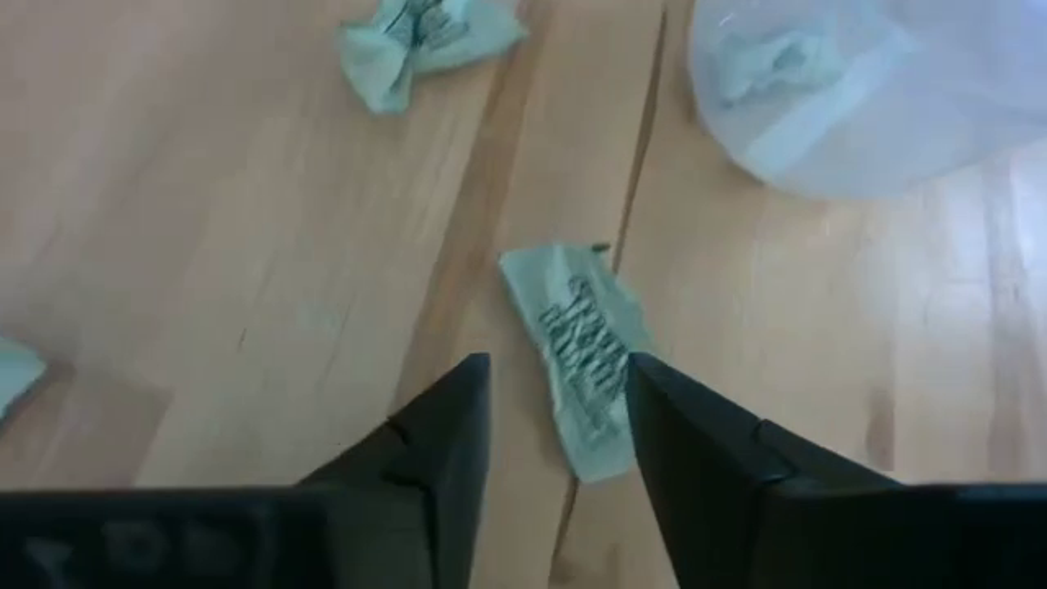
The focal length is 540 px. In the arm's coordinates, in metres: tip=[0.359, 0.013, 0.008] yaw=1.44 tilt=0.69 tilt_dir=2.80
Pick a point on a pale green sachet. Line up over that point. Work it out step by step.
Pale green sachet: pixel (579, 311)
Spot straight below the gripper: (552, 392)
Error right in the image ≈ 0.007 m
Error up in the image ≈ 0.020 m
Image right, in the arm's axes = (cos(yaw), sin(yaw)) = (cos(1.44), sin(1.44)) = (0.130, 0.991)
Image up, in the arm's axes = (-sin(yaw), cos(yaw)) = (-0.991, 0.130)
Move = error right · image right + error up · image up = 0.007 · (0.130, 0.991) + 0.020 · (-0.991, 0.130) = (-0.019, 0.010) m
New position = tip + move = (0.359, 0.013) + (-0.019, 0.010) = (0.340, 0.023) m
Distance to move = √((-0.019)² + 0.010²) = 0.021 m
Lined up already (within 0.02 m)? 0.021 ≥ 0.02, so no
